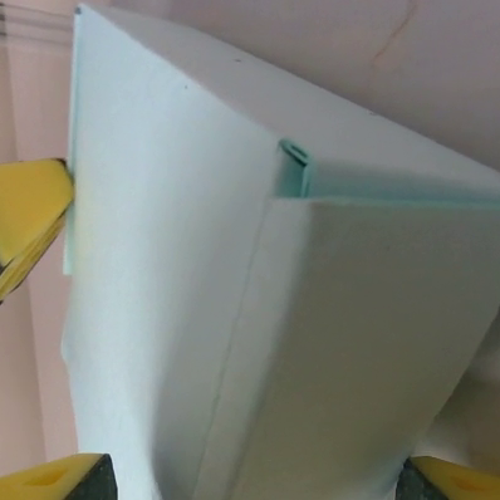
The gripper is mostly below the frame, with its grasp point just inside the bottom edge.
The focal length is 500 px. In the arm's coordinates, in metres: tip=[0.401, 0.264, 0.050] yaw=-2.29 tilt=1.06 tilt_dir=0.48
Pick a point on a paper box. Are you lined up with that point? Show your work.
Paper box: at (264, 352)
Going straight down, the gripper lands at: (255, 478)
Gap right in the picture: about 0.028 m
Gap up in the picture: about 0.033 m
Picture right, in the arm's axes = (cos(yaw), sin(yaw)) = (cos(-2.29), sin(-2.29)) = (-0.659, -0.752)
Picture up, in the arm's axes = (-sin(yaw), cos(yaw)) = (0.752, -0.659)
Move = gap right * picture right + gap up * picture up = 0.028 * (-0.659, -0.752) + 0.033 * (0.752, -0.659) = (0.006, -0.043) m
Target = tip + move = (0.401, 0.264) + (0.006, -0.043) = (0.407, 0.221) m
Length of the move = sqrt(0.006^2 + (-0.043)^2) = 0.043 m
Lined up (within 0.02 m)? 0.043 >= 0.02, so no
